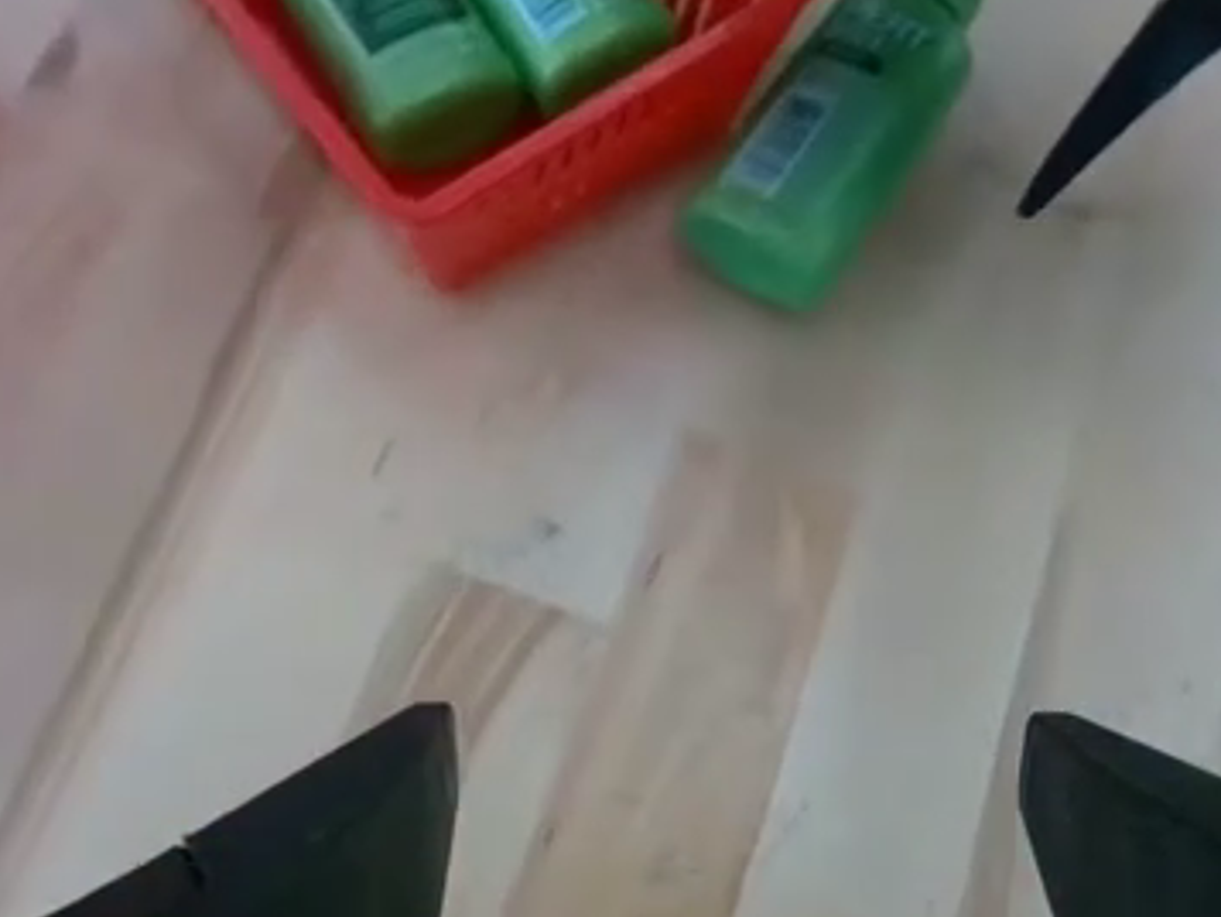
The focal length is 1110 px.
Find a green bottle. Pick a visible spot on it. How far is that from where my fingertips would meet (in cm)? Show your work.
Where the fingertips would meet: pixel (744, 755), depth ≈ 11.0 cm
Green bottle: pixel (795, 196), depth ≈ 24.5 cm
Ahead = object depth − fingertip depth = 24.5 − 11.0 = 13.5 cm
Right of the fingertips ≈ 2.4 cm
Down from the fingertips ≈ -10.0 cm
Straight-line distance = √(ahead² + right² + down²) = √(13.5² + 2.4² + (-10.0)²) = 17.0 cm
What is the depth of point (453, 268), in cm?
24.8
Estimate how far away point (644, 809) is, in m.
0.233
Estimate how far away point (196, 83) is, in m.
0.267
